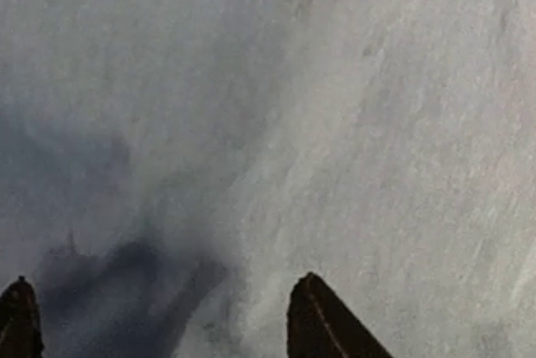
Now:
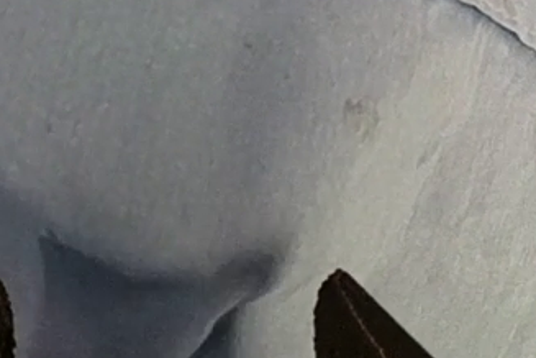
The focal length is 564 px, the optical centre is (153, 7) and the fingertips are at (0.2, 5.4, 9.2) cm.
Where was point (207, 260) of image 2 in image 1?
[131, 122]
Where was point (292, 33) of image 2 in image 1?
out of view
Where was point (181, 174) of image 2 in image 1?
[104, 36]
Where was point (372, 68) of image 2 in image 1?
out of view
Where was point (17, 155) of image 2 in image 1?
out of view
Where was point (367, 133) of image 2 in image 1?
[301, 9]
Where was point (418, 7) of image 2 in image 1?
out of view
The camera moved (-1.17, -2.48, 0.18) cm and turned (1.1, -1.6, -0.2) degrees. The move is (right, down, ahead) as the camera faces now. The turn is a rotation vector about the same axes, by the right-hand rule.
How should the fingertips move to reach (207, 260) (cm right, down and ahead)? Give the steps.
Same point in image 1: (131, 122)
Lens distortion: too large to triangulate
Estimated depth ~ 10.3 cm
Right of the camera ~ 1.1 cm
Down from the camera ~ 5.0 cm
From the fingertips = (right, down, depth) - fingertips = (1.1, 5.0, 10.3) - (0.2, 5.4, 9.2) = (0.9, -0.4, 1.1) cm
Between the fingers? maybe
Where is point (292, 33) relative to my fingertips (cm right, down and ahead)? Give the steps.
Same point in image 1: out of view, so can't triangulate
Estimated depth ~ 12.1 cm
Right of the camera = (x - centre x) * depth / focal length = (292 - 153) * 12.1 / 564 = 3.0 cm
Down from the camera = (y - centre y) * depth / focal length = (33 - 7) * 12.1 / 564 = 0.6 cm
From the fingertips = (right, down, depth) - fingertips = (3.0, 0.6, 12.1) - (0.2, 5.4, 9.2) = (2.8, -4.8, 2.9) cm
Between the fingers? no
